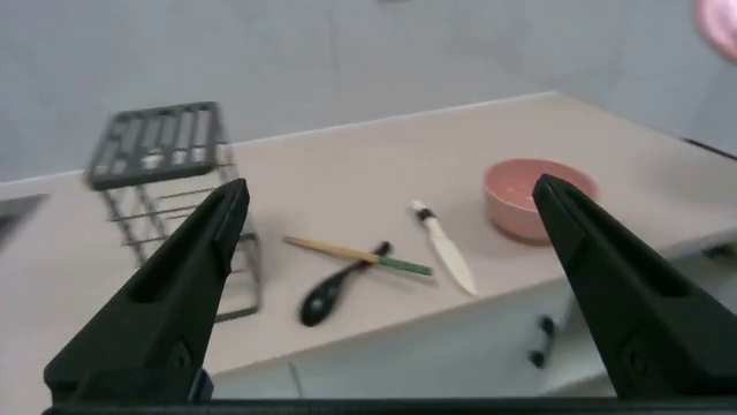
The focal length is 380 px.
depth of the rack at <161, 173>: 34.2 cm
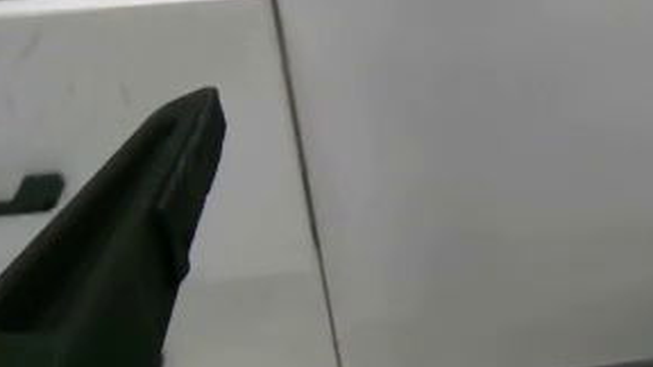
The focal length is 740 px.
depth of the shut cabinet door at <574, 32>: 42.7 cm
